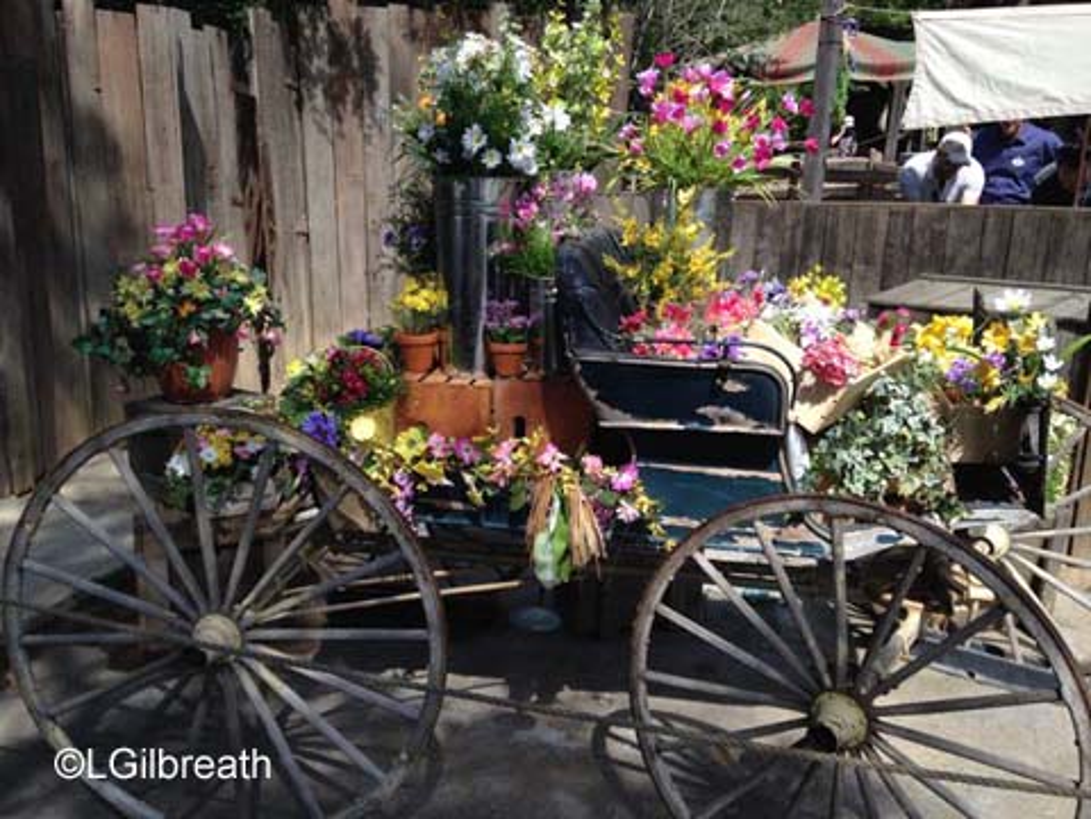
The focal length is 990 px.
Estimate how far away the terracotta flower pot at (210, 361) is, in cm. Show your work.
Edges: (162, 396), (239, 344)
Real size ≈ 33.4 cm
Size in pixels = √((239 - 162)² + (396 - 344)²) = 93 px
Depth = focal length × real size / size in pixels = 990 × 33.4 / 93 = 355.5 cm
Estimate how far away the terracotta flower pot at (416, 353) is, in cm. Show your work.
Edges: (394, 341), (439, 341)
Real size ≈ 15.4 cm
Size in pixels = 439 - 394 = 45 px
Depth = focal length × real size / size in pixels = 990 × 15.4 / 45 = 338.8 cm
